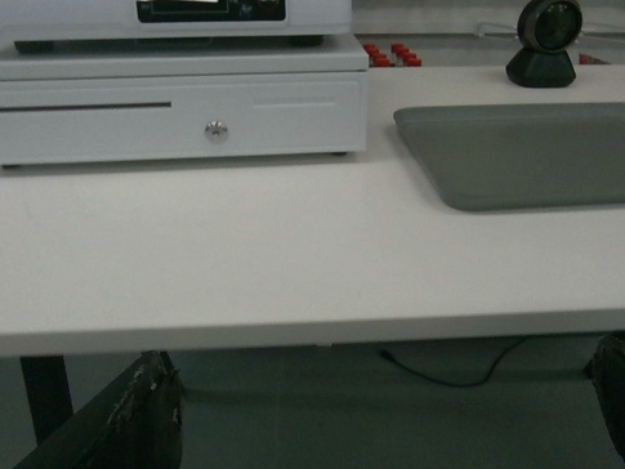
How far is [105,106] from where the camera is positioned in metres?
0.512

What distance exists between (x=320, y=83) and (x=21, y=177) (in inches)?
12.44

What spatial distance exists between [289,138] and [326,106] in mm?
50

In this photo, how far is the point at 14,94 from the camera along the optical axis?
0.500 m

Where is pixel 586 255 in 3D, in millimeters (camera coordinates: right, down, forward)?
(209, 16, 389)

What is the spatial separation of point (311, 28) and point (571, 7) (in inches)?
19.87

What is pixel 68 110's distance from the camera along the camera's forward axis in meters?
0.512

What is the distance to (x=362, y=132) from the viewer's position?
53.7cm

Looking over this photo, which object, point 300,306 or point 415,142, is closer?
point 300,306

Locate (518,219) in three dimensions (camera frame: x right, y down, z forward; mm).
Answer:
(176, -13, 439)

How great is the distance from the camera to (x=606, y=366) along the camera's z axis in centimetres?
9.4

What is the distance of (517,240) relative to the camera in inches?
16.20

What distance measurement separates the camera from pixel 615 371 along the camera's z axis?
9.2cm

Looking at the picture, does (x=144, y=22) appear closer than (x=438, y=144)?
Yes

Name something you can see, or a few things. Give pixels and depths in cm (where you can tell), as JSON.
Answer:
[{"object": "checkout", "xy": [231, 262], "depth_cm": 39.4}, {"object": "silver tray", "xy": [572, 153]}]

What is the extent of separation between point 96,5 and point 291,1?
17.4 cm

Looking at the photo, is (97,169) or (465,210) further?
(97,169)

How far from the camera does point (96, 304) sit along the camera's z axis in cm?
35.2
